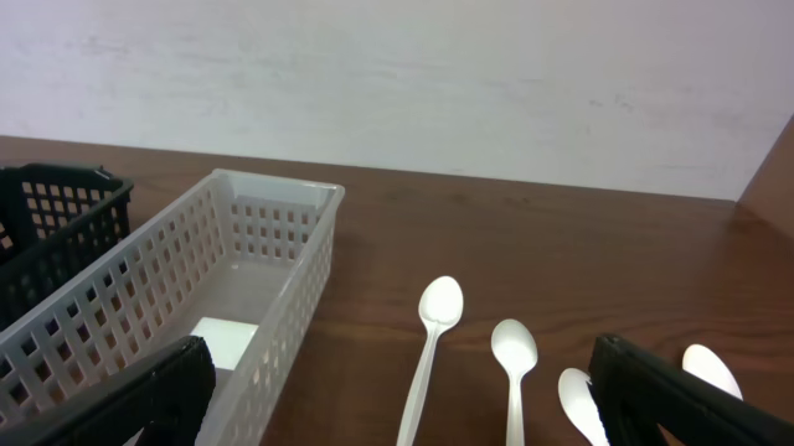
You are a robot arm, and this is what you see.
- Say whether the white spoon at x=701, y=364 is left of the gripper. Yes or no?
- No
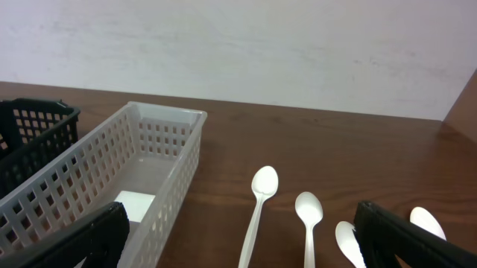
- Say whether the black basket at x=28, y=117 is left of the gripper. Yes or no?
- Yes
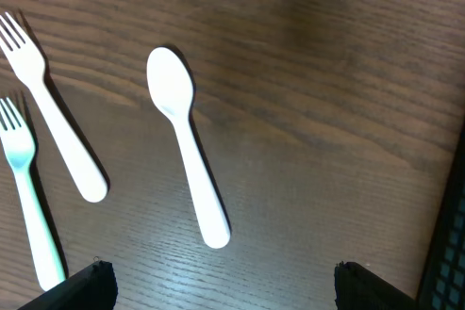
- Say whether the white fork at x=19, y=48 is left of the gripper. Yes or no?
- Yes
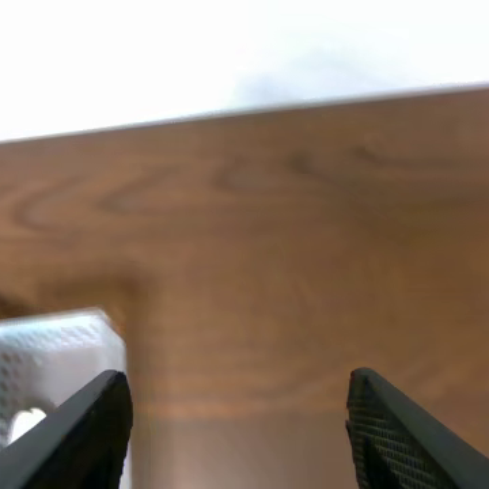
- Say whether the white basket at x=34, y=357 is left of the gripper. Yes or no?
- Yes
